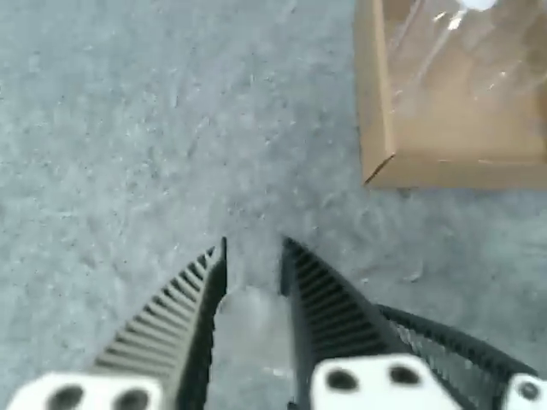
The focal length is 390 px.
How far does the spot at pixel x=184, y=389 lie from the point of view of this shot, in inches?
Somewhere near 3.0 in.

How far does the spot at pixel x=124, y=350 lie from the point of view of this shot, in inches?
Somewhere near 3.3 in.

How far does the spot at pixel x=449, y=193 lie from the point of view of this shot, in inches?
Somewhere near 11.4 in.

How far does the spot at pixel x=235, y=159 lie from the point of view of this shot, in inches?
Somewhere near 11.6 in.

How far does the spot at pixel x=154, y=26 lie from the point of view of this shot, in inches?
Somewhere near 13.1 in.

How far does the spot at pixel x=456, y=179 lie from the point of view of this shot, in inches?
Somewhere near 10.8 in.

